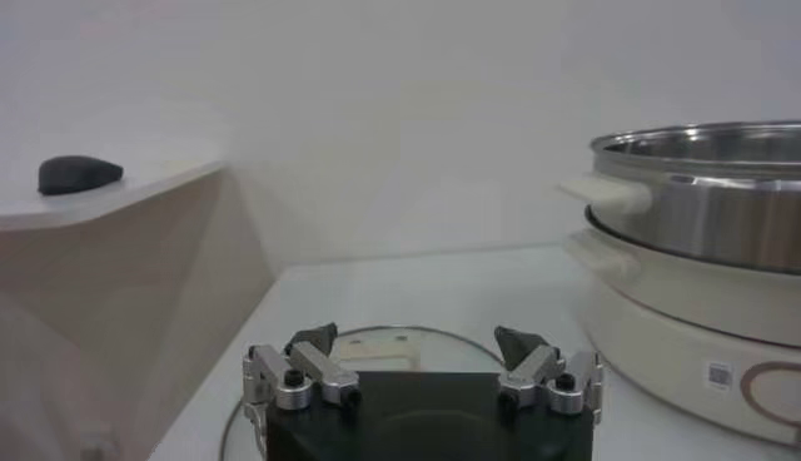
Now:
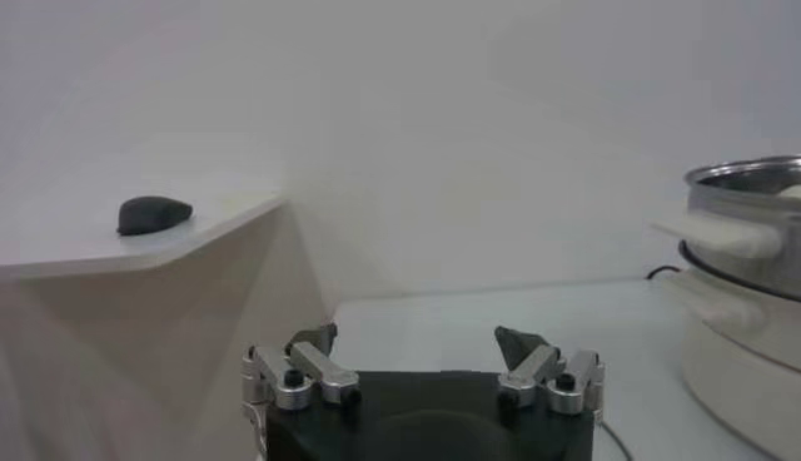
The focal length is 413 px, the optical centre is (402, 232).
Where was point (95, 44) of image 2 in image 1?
out of view
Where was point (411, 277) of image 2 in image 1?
[354, 241]
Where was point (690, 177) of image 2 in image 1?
[595, 144]
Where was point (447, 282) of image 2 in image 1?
[389, 245]
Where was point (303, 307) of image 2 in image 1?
[248, 270]
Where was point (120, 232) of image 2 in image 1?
[42, 191]
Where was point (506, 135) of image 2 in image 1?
[444, 102]
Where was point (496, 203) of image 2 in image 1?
[435, 169]
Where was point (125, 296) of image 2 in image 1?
[63, 260]
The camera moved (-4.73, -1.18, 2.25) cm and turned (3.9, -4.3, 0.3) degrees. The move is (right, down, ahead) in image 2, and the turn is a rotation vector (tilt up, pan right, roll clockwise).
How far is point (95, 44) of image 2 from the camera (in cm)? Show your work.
Match in image 1: out of view, so can't triangulate
Depth ≈ 64.8 cm
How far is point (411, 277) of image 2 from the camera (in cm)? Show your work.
Match in image 1: (354, 241)
Lens distortion: small
With the camera's turn undone = (354, 241) rotated by (-3.9, 4.3, -0.3) degrees = (385, 269)
Disparity in x = 385 - 411 = -26 px
Pixels from centre = 385 - 402 = -17 px
Depth = (focal length × move right - pixels from centre × move ahead) / disparity = (413 × (-4.73) - (-17) × 2.25) / (-26) = (-1953.49 - (-38.25)) / (-26) = -1915.24 / (-26) = 73.7 cm
